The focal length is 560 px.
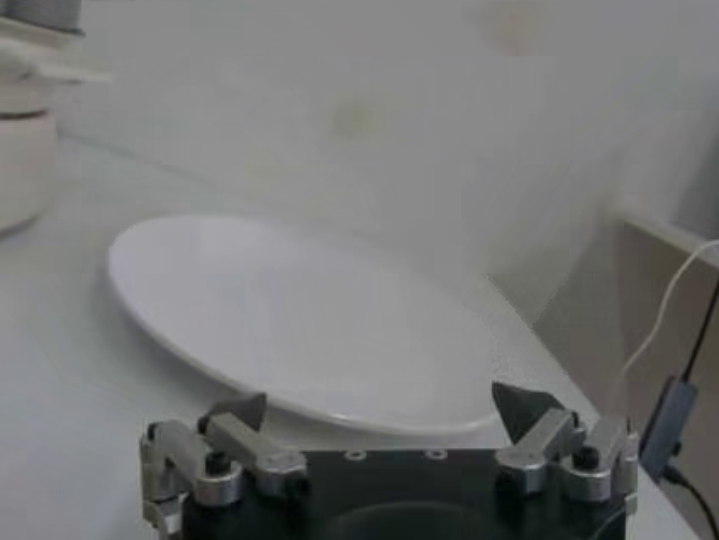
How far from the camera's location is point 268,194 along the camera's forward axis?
2.462ft

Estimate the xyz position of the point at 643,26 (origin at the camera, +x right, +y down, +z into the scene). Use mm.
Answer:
(371, -318, 725)

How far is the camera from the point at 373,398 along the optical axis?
14.32 inches

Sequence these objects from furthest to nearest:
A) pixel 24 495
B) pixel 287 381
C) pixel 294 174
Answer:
pixel 294 174 > pixel 287 381 > pixel 24 495

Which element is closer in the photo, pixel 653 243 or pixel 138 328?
pixel 138 328

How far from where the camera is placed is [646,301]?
82.3cm

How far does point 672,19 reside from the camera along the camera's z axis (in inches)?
28.56

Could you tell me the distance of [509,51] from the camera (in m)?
0.723

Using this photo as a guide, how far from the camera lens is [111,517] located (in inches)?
8.58

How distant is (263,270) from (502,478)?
0.377 m

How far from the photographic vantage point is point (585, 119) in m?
0.755

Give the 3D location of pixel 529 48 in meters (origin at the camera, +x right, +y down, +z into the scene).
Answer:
(0.221, -0.287, 0.724)

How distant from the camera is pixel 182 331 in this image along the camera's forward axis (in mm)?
344

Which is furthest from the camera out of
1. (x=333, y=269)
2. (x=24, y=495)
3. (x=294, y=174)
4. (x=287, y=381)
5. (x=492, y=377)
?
(x=294, y=174)

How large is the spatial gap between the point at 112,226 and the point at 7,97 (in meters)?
0.163

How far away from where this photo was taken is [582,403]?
0.492 m

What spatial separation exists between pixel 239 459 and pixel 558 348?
76.8 centimetres

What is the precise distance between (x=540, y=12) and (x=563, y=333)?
1.475ft

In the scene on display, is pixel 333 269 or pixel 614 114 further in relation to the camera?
pixel 614 114

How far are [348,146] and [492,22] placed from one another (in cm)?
24.1

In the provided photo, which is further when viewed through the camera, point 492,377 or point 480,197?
point 480,197

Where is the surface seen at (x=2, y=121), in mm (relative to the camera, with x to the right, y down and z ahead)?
(-233, -97, 360)

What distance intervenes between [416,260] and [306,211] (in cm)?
16.3
